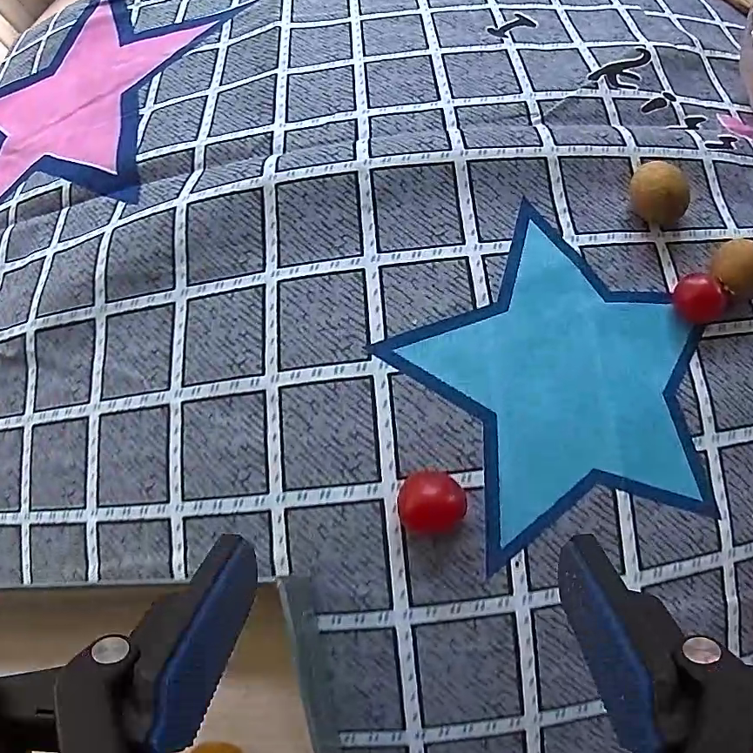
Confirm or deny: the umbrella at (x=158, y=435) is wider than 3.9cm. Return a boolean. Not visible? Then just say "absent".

absent

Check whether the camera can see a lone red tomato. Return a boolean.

True

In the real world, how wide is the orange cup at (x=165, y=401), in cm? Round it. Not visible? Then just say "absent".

absent

